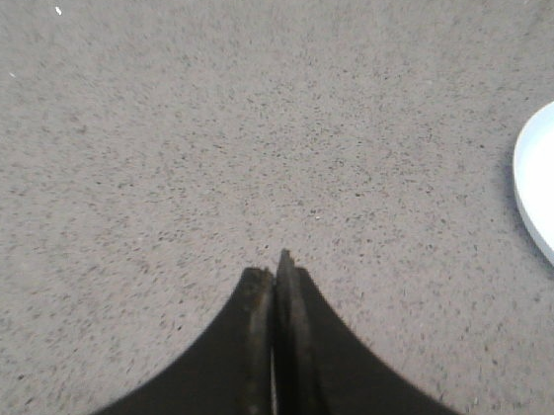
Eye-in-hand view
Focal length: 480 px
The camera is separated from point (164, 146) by 0.33 metres.
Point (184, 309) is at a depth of 0.26 metres.
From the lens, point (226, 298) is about 0.26 metres away.
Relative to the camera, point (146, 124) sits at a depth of 0.34 metres.
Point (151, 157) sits 0.32 metres from the camera.
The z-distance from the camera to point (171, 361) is 0.24 metres.
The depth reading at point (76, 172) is 0.32 metres.
